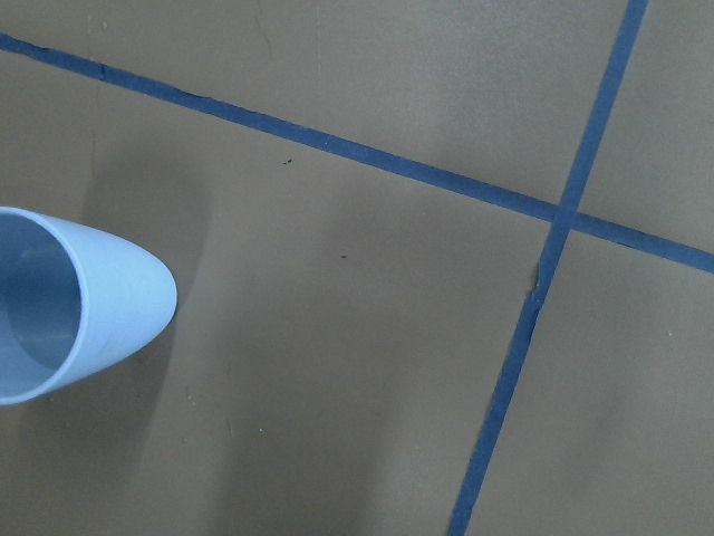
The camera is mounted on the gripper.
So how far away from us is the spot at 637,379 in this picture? About 27.7cm
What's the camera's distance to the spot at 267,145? About 30.2cm
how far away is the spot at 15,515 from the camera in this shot About 31.4cm
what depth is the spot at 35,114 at About 31.8cm
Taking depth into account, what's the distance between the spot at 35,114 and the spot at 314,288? About 20.6cm
